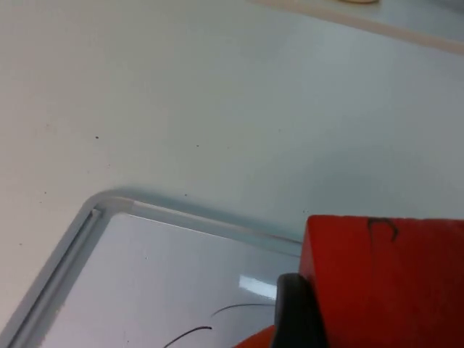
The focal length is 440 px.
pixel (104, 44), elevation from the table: 0.0 cm
